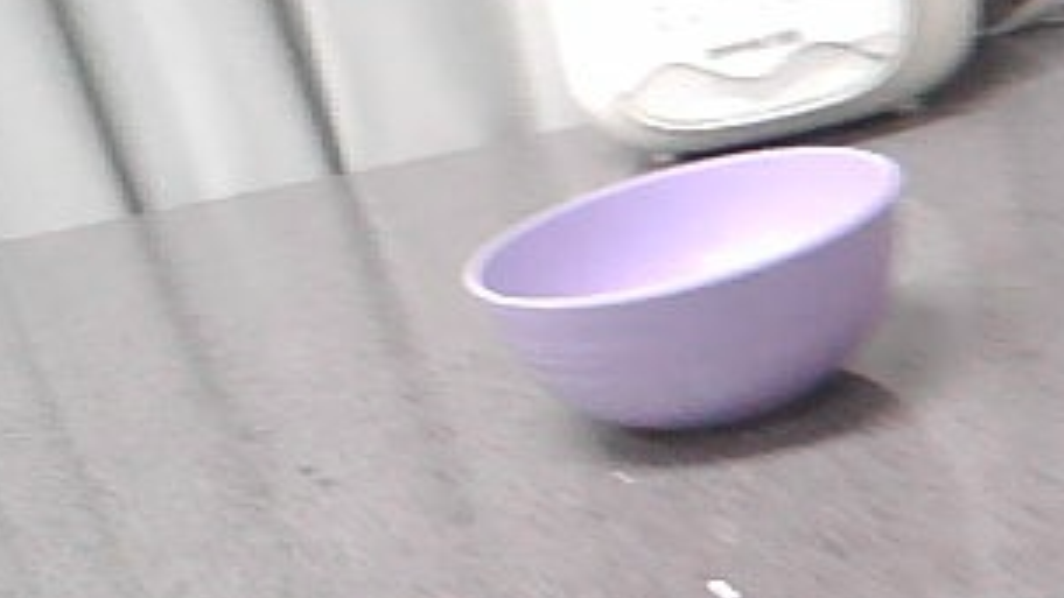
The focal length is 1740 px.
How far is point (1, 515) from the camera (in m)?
0.601
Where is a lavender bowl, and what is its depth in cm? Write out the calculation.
Pixel: (684, 299)
Edge pixels: (504, 333), (889, 256)
Apparent size = sqrt((889 - 504)**2 + (333 - 256)**2) = 393 px
Physical size ~ 11.1 cm
Depth = focal length * physical size / apparent size = 1740 * 11.1 / 393 = 49.1 cm
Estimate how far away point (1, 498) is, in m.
0.617
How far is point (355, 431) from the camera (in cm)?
59.5
